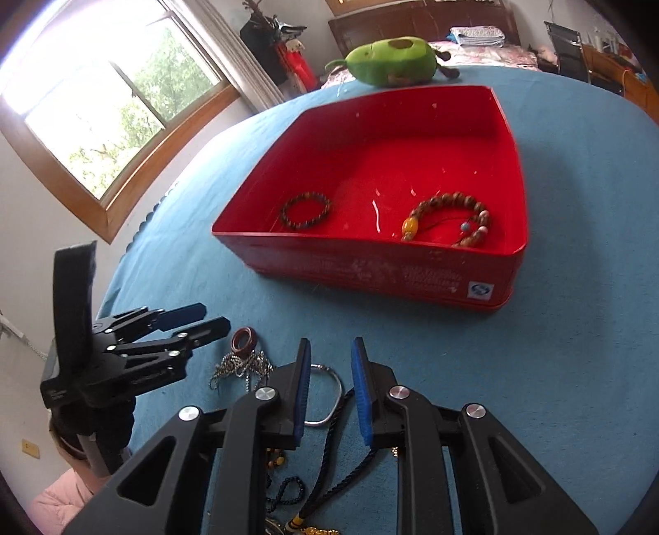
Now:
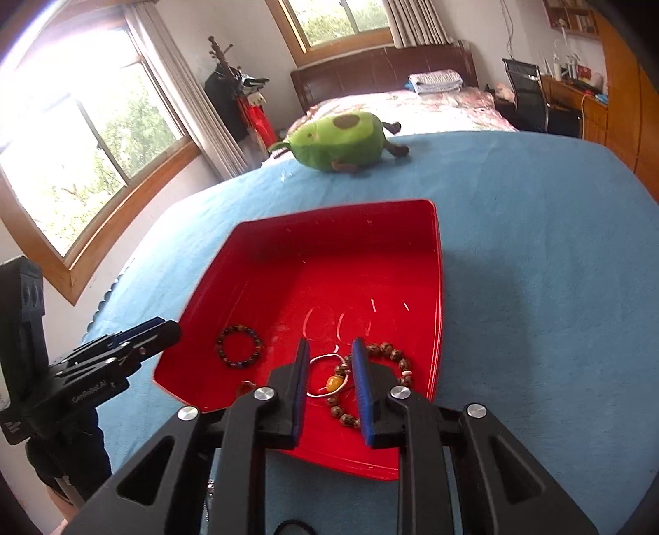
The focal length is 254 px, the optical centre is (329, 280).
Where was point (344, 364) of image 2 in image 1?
[418, 209]
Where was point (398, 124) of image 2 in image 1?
[447, 53]
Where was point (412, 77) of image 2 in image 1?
[454, 29]
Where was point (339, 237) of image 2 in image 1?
[405, 119]
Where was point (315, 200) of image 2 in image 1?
hidden
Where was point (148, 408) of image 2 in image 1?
[191, 295]
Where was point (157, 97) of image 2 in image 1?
[192, 47]
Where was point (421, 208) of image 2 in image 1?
[483, 92]
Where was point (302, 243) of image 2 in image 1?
[368, 127]
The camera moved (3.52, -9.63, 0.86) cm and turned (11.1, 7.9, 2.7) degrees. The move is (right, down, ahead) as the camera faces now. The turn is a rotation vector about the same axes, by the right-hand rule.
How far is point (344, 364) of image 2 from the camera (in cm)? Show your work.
Match in image 1: (418, 209)
Lens distortion: too large to triangulate
Depth ≈ 21.2 cm
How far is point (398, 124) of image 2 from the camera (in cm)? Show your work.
Match in image 1: (447, 53)
Lens distortion: too large to triangulate
Depth ≈ 42.9 cm
